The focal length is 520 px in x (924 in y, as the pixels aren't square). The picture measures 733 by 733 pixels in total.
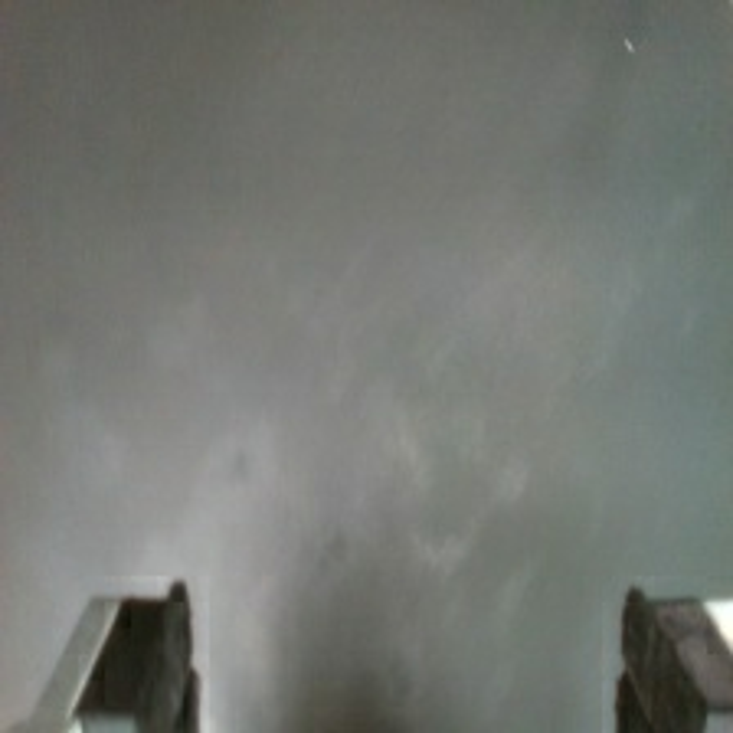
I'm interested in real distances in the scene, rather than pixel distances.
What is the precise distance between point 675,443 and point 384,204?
147mm

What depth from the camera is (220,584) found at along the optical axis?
17.1 centimetres

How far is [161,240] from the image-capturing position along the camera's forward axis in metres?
0.146

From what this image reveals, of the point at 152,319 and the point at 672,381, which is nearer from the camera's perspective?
the point at 152,319

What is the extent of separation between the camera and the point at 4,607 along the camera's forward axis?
0.152 meters

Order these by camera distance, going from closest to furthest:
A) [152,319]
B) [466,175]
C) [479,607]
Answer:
[152,319] → [466,175] → [479,607]

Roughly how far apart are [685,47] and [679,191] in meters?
0.030

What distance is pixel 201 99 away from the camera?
142mm

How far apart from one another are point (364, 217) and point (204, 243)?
1.91 inches

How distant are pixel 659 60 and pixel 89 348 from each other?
195 millimetres

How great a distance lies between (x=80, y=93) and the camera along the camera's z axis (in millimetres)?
134

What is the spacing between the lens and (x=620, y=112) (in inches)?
7.25

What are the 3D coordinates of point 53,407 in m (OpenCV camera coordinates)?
(-0.089, 0.007, 0.146)

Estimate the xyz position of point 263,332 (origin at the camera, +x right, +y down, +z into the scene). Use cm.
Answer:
(-3.4, -0.5, 16.0)

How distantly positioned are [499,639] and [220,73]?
16.0cm

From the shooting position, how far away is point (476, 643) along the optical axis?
0.209m

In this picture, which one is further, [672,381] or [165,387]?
[672,381]

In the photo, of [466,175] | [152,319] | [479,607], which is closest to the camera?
[152,319]

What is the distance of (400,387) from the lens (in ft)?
0.584

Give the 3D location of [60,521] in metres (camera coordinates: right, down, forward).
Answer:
(-0.091, 0.027, 0.152)

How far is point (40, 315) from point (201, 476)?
50 mm

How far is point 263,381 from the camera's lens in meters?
0.163

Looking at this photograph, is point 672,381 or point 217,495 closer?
point 217,495
